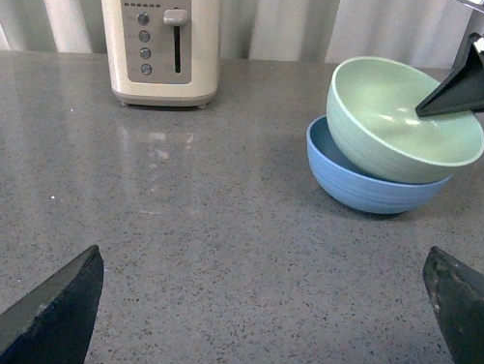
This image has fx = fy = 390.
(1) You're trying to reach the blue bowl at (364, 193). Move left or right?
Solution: right
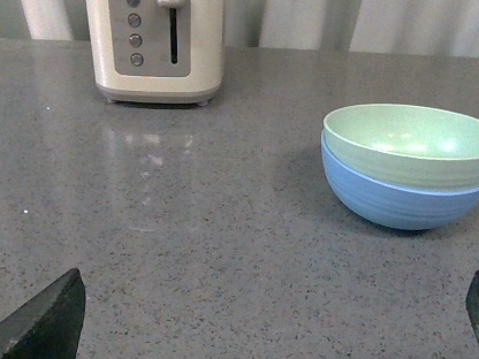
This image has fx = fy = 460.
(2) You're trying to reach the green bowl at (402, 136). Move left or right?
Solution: right
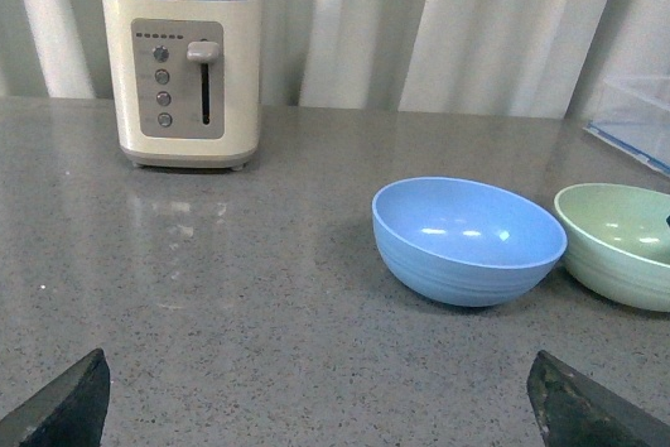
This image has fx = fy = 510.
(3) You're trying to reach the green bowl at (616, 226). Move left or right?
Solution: right
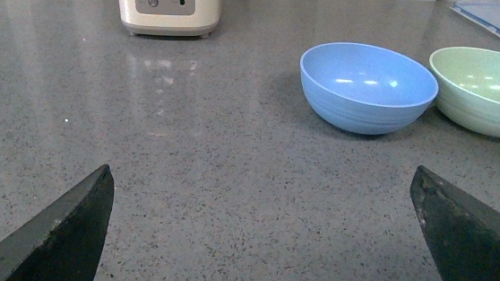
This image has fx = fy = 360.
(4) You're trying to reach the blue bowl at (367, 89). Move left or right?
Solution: right
